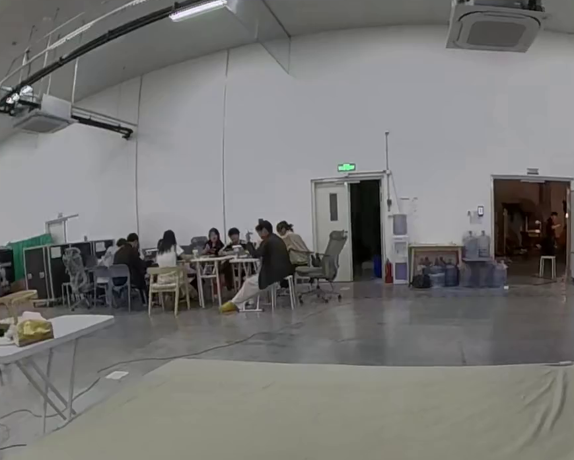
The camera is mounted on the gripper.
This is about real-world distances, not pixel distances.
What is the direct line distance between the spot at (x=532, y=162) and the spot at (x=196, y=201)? Approximately 7.17 metres
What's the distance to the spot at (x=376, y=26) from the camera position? Approximately 7.24 metres
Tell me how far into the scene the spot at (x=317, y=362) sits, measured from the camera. Approximately 3.07 metres
